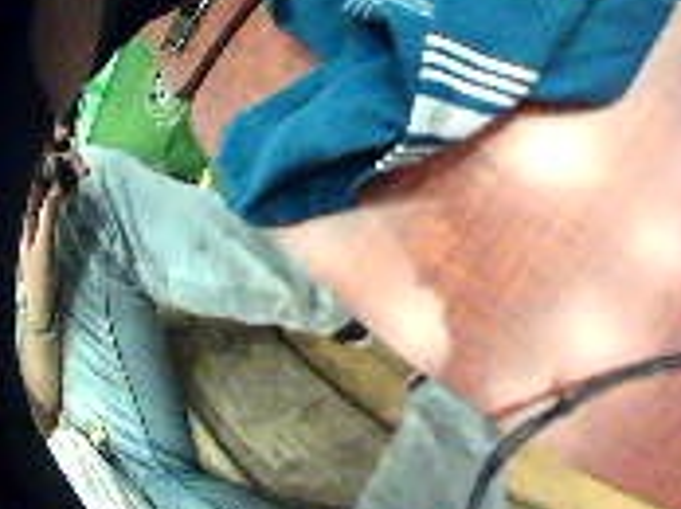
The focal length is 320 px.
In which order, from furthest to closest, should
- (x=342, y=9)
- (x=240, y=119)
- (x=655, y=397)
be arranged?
(x=240, y=119) > (x=342, y=9) > (x=655, y=397)

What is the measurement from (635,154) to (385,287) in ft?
0.551

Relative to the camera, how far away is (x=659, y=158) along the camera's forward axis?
104 mm

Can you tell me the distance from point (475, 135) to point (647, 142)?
0.102 metres

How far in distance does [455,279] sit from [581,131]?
111mm

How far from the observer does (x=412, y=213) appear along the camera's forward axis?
18.2 centimetres

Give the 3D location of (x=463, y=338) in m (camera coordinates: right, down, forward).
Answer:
(0.068, 0.050, 0.172)

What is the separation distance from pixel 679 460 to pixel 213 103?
501mm

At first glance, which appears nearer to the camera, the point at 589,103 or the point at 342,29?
the point at 589,103

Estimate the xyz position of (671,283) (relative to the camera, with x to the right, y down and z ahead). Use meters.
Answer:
(0.172, 0.022, 0.105)

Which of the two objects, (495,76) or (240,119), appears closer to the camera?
(495,76)

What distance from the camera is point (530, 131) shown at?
0.142 meters

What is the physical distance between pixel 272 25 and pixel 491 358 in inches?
12.92

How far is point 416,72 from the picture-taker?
12.5 centimetres

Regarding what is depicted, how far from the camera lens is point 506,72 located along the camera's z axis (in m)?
0.118

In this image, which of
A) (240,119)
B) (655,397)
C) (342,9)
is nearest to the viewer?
(655,397)

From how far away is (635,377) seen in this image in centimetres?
11.7

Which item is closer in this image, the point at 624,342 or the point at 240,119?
the point at 624,342

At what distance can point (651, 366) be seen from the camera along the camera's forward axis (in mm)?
111

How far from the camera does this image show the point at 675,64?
3.45 inches

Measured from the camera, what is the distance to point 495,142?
0.153 meters

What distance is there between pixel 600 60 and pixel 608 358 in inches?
6.67

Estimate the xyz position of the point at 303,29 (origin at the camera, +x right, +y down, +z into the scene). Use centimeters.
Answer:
(-4.3, -15.8, 20.1)
